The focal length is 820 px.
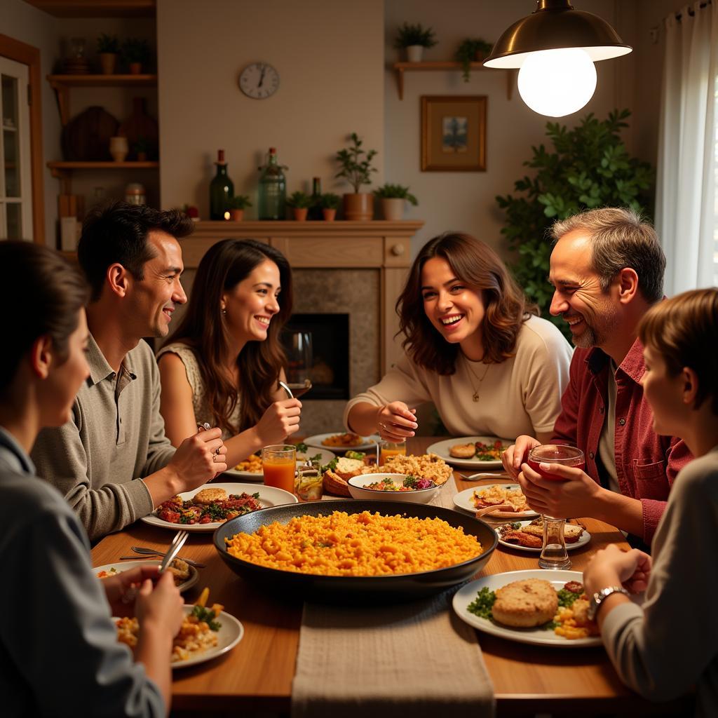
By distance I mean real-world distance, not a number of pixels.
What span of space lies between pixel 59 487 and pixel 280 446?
55 cm

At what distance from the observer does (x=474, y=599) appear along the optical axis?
140cm

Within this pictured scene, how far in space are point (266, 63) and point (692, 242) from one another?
2906 millimetres

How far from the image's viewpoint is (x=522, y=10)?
5.51 meters

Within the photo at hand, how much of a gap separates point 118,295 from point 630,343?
136 cm

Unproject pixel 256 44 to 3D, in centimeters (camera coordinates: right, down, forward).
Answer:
(-67, -205, 537)

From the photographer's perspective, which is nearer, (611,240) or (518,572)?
(518,572)

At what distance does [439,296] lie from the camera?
2.91 meters

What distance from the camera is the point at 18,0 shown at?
5.13m

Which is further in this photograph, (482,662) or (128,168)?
(128,168)

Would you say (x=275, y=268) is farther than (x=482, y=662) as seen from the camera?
Yes

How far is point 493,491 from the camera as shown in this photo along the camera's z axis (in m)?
2.06

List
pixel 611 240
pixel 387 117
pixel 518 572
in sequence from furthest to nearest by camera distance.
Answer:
pixel 387 117, pixel 611 240, pixel 518 572

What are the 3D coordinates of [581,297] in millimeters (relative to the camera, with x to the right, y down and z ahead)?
(596, -164, 2205)

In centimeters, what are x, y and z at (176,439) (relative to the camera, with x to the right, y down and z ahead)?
(-57, 25, 258)

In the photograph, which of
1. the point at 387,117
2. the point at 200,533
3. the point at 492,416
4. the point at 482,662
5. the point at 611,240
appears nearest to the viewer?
the point at 482,662

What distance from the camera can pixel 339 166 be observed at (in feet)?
17.8

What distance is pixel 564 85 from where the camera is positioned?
6.78ft

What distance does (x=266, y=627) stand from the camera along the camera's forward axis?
134 centimetres

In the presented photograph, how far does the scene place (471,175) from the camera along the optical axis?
5668 mm

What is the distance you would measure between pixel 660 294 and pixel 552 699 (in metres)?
1.40

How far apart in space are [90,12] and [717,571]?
559 cm

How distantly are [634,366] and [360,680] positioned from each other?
1.19 m
